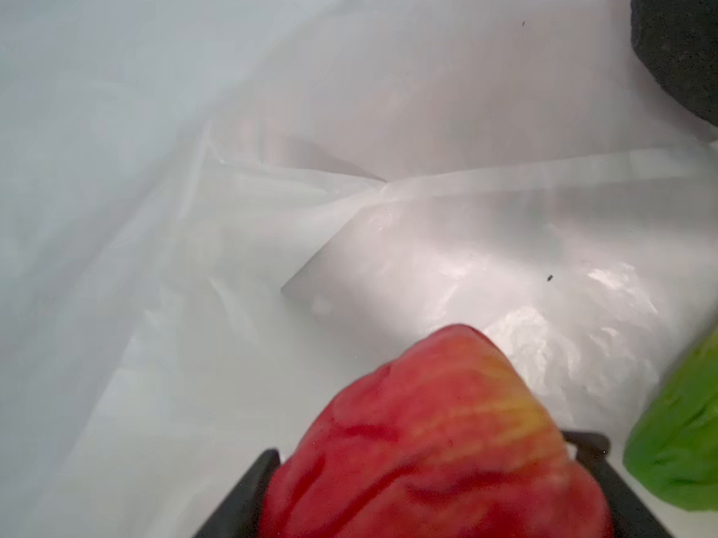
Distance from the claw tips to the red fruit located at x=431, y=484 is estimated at 0.031 m.
